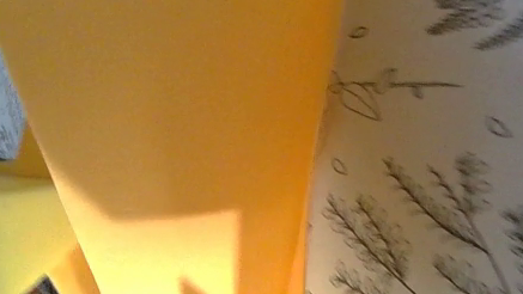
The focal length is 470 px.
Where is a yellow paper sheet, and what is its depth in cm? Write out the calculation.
Location: (164, 12)
Edge pixels: (39, 142), (339, 19)
Size in the image = √((339 − 39)² + (142 − 19)²) = 324 px
Actual size ≈ 7.9 cm
Depth = focal length × actual size / size in the image = 470 × 7.9 / 324 = 11.5 cm
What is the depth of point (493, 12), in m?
0.079
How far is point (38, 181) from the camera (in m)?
0.128
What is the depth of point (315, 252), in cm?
11.7
